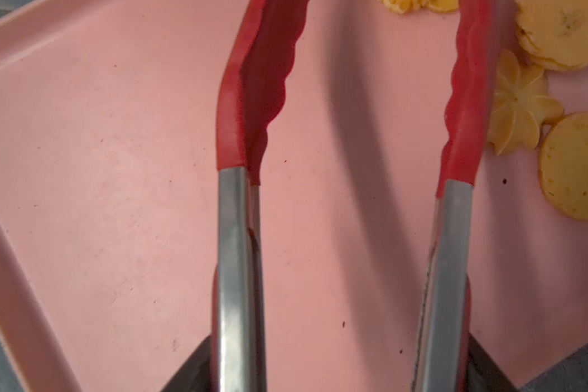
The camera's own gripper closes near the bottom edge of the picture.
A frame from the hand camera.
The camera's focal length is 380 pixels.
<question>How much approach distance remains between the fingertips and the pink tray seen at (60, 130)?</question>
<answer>Something like 0.081 m.</answer>
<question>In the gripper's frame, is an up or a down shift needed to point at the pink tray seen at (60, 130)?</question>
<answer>It's up in the gripper's frame.</answer>
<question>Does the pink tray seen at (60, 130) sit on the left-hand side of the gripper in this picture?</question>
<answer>Yes</answer>
